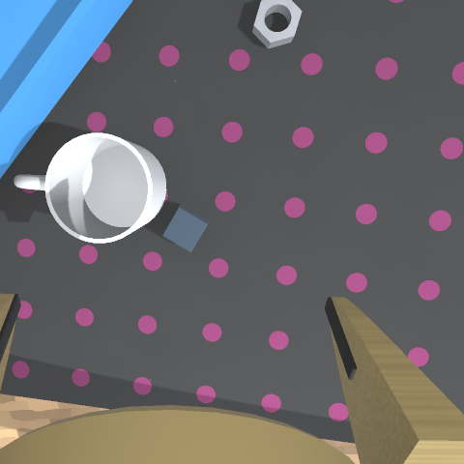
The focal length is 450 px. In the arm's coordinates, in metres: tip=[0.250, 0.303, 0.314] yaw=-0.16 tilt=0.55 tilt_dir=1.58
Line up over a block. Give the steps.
Block: at (186, 228)
Spot straight below the gripper: (201, 229)
Offset right in the picture: about -0.012 m
Offset up in the picture: about 0.001 m
Picture right, in the arm's axes = (cos(yaw), sin(yaw)) = (cos(-0.16), sin(-0.16)) = (0.987, -0.159)
Picture up, in the arm's axes = (-sin(yaw), cos(yaw)) = (0.159, 0.987)
Move = offset right * picture right + offset up * picture up = -0.012 * (0.987, -0.159) + 0.001 * (0.159, 0.987) = (-0.012, 0.003) m
New position = tip + move = (0.250, 0.303) + (-0.012, 0.003) = (0.238, 0.306) m
Distance to move = sqrt((-0.012)^2 + 0.003^2) = 0.012 m
Already lined up (within 0.02 m)? 0.012 < 0.02, so yes
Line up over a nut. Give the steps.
Nut: at (282, 9)
Spot straight below the gripper: (201, 229)
Offset right in the picture: about 0.059 m
Offset up in the picture: about 0.172 m
Picture right, in the arm's axes = (cos(yaw), sin(yaw)) = (cos(-0.16), sin(-0.16)) = (0.987, -0.159)
Picture up, in the arm's axes = (-sin(yaw), cos(yaw)) = (0.159, 0.987)
Move = offset right * picture right + offset up * picture up = 0.059 * (0.987, -0.159) + 0.172 * (0.159, 0.987) = (0.086, 0.160) m
New position = tip + move = (0.250, 0.303) + (0.086, 0.160) = (0.336, 0.463) m
Distance to move = sqrt(0.086^2 + 0.160^2) = 0.182 m
Already lined up (within 0.02 m)? 0.182 >= 0.02, so no
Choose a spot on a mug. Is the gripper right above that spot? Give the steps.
Mug: at (101, 187)
Spot straight below the gripper: (201, 229)
Offset right in the picture: about -0.087 m
Offset up in the picture: about 0.033 m
Picture right, in the arm's axes = (cos(yaw), sin(yaw)) = (cos(-0.16), sin(-0.16)) = (0.987, -0.159)
Picture up, in the arm's axes = (-sin(yaw), cos(yaw)) = (0.159, 0.987)
Move = offset right * picture right + offset up * picture up = -0.087 * (0.987, -0.159) + 0.033 * (0.159, 0.987) = (-0.081, 0.046) m
New position = tip + move = (0.250, 0.303) + (-0.081, 0.046) = (0.169, 0.349) m
Distance to move = sqrt((-0.081)^2 + 0.046^2) = 0.093 m
Lined up (within 0.02 m)? 0.093 >= 0.02, so no
